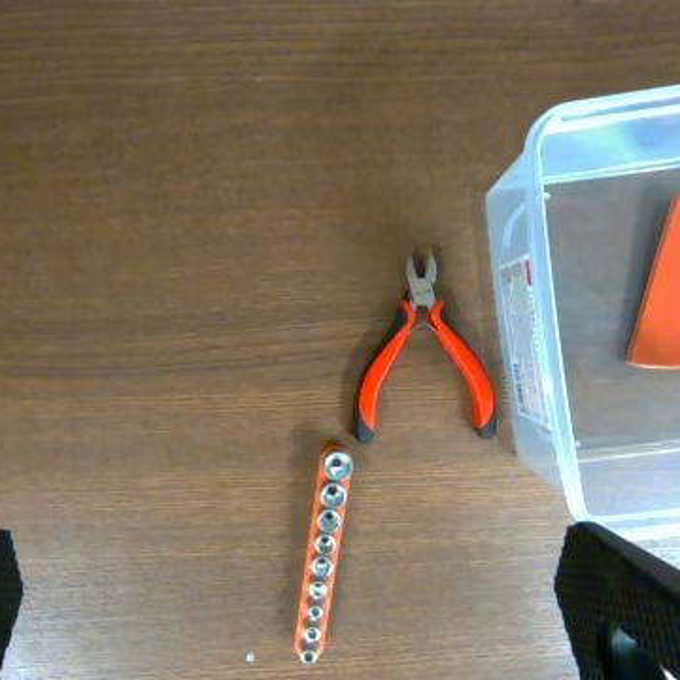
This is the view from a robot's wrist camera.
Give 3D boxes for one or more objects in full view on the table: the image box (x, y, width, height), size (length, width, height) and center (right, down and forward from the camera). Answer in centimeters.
- orange socket rail: [295, 442, 58, 223], [12.5, 1.9, 1.6], [-1.0, 12.2, 34.8] cm

